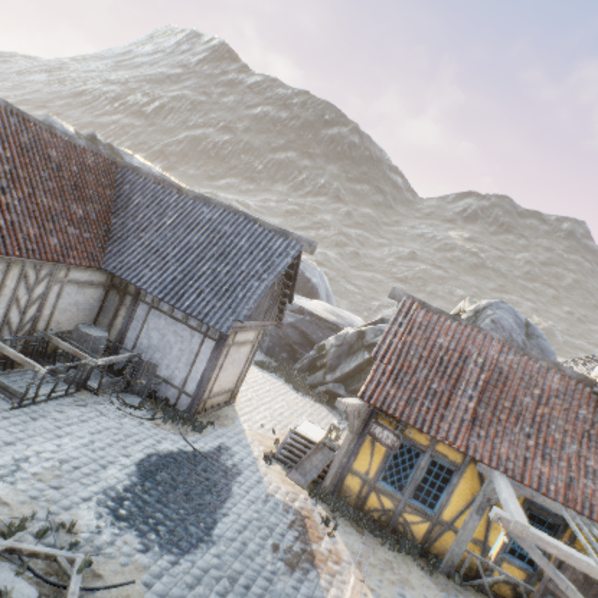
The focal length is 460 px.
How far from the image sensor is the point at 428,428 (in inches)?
444

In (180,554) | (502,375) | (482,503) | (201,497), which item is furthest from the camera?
(502,375)

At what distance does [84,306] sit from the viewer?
1322 cm

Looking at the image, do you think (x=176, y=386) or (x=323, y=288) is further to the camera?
(x=323, y=288)

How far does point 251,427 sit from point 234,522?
5.18 meters

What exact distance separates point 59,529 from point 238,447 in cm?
601

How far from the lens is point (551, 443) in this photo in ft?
37.4

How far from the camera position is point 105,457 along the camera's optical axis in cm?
963

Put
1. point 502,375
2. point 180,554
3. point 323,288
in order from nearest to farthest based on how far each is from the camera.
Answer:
point 180,554, point 502,375, point 323,288

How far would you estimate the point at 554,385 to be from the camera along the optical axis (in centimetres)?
1244

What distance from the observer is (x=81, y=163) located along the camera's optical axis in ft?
45.7

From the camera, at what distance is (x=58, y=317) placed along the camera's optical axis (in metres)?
12.5

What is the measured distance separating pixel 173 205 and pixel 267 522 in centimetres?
979

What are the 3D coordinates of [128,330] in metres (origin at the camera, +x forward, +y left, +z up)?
(13.75, 5.14, -0.98)

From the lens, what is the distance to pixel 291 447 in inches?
531

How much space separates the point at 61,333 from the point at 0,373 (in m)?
1.99

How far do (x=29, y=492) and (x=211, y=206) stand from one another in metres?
9.61

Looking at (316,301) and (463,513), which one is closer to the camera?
(463,513)

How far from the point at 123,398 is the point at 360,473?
6.76 metres

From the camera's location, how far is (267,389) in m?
19.0

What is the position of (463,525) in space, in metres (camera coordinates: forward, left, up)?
(11.12, -3.97, -5.50)

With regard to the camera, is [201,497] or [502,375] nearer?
[201,497]

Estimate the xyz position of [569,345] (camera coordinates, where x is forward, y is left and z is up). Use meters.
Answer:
(72.94, -42.19, -7.36)
